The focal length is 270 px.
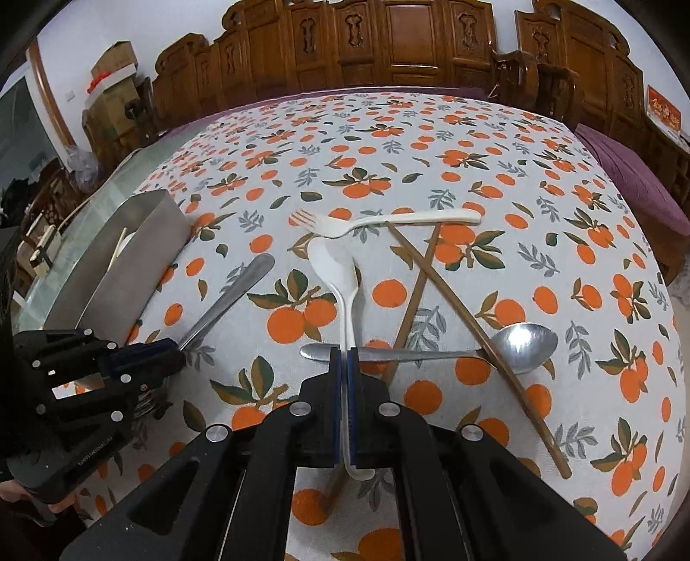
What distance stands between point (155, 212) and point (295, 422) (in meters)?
0.23

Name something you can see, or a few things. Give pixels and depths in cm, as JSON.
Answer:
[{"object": "white spoon", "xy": [340, 276], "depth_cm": 16.6}, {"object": "tablecloth", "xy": [431, 164], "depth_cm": 24.3}, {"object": "metal spoon", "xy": [517, 340], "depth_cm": 11.8}]

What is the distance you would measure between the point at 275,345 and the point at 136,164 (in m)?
0.88

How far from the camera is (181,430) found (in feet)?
0.43

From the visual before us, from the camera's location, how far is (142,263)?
0.19 m

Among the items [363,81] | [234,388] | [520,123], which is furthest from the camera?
[363,81]

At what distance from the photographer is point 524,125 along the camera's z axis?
0.985 ft

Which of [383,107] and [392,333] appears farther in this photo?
[383,107]

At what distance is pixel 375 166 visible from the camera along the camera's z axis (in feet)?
0.83

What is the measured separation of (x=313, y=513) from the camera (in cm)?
9.8

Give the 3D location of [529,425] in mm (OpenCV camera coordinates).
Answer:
(99, 71, 102)

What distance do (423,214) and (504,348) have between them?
0.12 m

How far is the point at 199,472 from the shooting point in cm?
5.0

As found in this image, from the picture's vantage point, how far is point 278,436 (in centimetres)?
6.6

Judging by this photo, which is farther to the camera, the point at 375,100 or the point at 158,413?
the point at 375,100

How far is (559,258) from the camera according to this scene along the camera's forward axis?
0.509 feet

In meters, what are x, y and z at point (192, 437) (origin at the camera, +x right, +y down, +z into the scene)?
(-0.093, 0.090, 0.127)

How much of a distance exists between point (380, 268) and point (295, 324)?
6.7 cm
